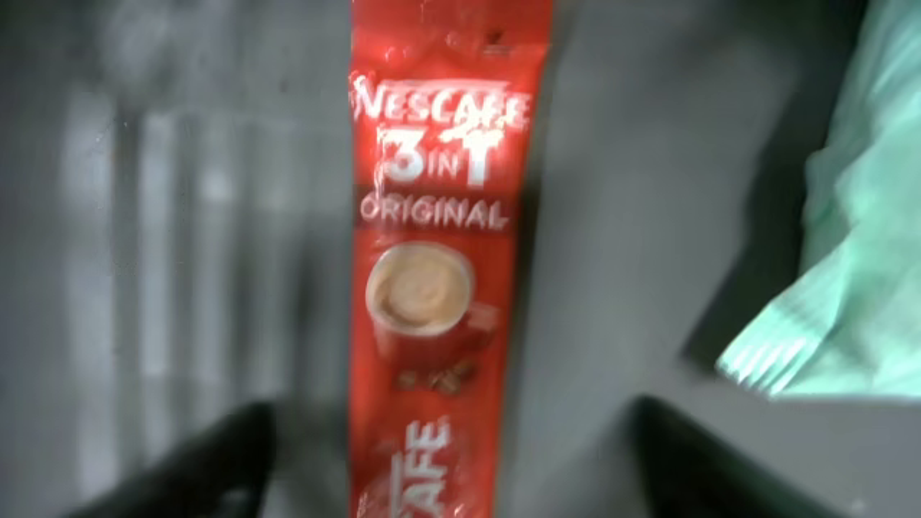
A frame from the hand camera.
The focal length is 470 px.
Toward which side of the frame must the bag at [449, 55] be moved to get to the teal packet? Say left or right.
right
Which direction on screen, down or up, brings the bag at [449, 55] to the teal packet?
down
